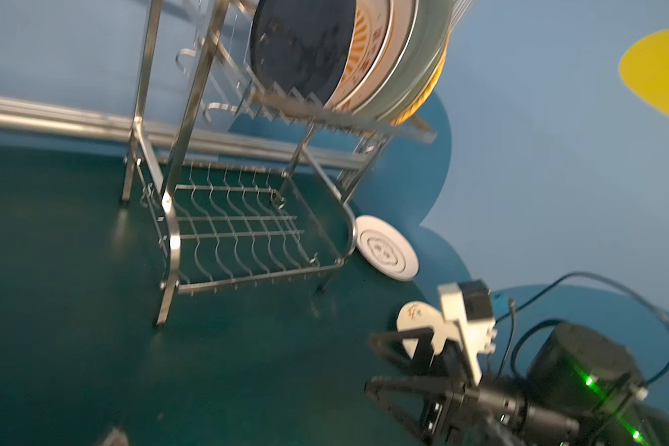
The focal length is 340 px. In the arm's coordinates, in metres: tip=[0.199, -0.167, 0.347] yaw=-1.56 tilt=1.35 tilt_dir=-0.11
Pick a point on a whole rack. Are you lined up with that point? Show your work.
Whole rack: pixel (171, 201)
Spot straight below the gripper: below the image
Gap right in the image ≈ -0.070 m
Gap up in the image ≈ 0.285 m
Image right, in the arm's axes = (cos(yaw), sin(yaw)) = (cos(-1.56), sin(-1.56)) = (0.011, -1.000)
Image up, in the arm's axes = (-sin(yaw), cos(yaw)) = (1.000, 0.011)
Move = gap right · image right + gap up · image up = -0.070 · (0.011, -1.000) + 0.285 · (1.000, 0.011) = (0.284, 0.073) m
Goal = tip + move = (0.199, -0.167) + (0.284, 0.073) = (0.483, -0.094) m
Distance to move = √(0.284² + 0.073²) = 0.293 m
Lined up (within 0.02 m)? 0.293 ≥ 0.02, so no
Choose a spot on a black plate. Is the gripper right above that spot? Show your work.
Black plate: pixel (302, 18)
Spot straight below the gripper: below the image
Gap right in the image ≈ -0.005 m
Gap up in the image ≈ 0.408 m
Image right, in the arm's axes = (cos(yaw), sin(yaw)) = (cos(-1.56), sin(-1.56)) = (0.011, -1.000)
Image up, in the arm's axes = (-sin(yaw), cos(yaw)) = (1.000, 0.011)
Move = gap right · image right + gap up · image up = -0.005 · (0.011, -1.000) + 0.408 · (1.000, 0.011) = (0.408, 0.009) m
Goal = tip + move = (0.199, -0.167) + (0.408, 0.009) = (0.607, -0.158) m
Distance to move = √(0.408² + 0.009²) = 0.408 m
Lined up (within 0.02 m)? 0.408 ≥ 0.02, so no
